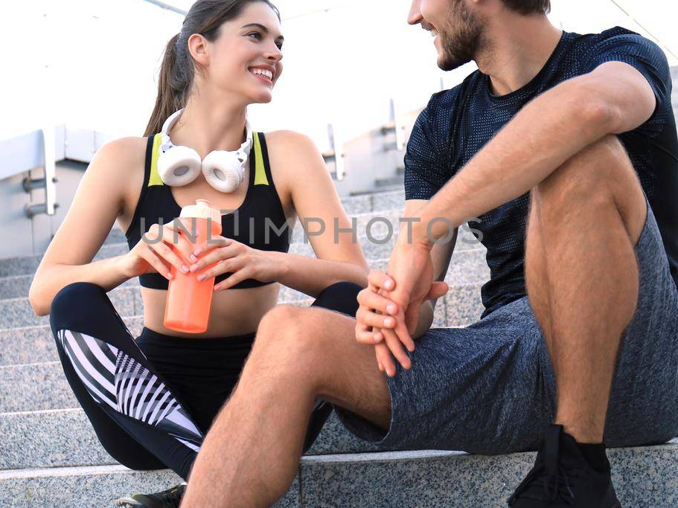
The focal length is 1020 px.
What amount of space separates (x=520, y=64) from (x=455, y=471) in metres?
0.80

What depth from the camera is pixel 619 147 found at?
1537 mm

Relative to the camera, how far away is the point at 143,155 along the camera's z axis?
7.59ft

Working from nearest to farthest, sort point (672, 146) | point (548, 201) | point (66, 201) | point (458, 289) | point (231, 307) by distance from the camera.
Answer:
point (548, 201) < point (672, 146) < point (231, 307) < point (458, 289) < point (66, 201)

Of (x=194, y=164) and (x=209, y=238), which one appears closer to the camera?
(x=209, y=238)

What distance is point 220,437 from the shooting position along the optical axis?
151cm

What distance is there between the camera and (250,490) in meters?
1.48

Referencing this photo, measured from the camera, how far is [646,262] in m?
1.56

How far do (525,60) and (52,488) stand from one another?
4.33ft

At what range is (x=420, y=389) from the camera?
1628mm

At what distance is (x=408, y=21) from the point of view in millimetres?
2099

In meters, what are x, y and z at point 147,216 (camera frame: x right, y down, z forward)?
(-0.43, -0.09, 2.27)

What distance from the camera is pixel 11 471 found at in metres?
2.39

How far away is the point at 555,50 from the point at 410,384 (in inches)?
30.9

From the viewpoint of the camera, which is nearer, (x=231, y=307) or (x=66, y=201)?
(x=231, y=307)

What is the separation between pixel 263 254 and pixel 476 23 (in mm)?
617

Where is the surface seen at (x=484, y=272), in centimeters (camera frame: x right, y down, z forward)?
(46, 6, 322)

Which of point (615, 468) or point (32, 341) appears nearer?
point (615, 468)

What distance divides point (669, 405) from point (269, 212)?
101cm

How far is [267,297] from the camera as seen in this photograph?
2.26m

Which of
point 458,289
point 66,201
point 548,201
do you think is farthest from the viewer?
point 66,201

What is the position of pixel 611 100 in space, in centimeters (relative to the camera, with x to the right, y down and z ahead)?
(40, -23, 151)

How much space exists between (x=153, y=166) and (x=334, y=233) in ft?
1.44
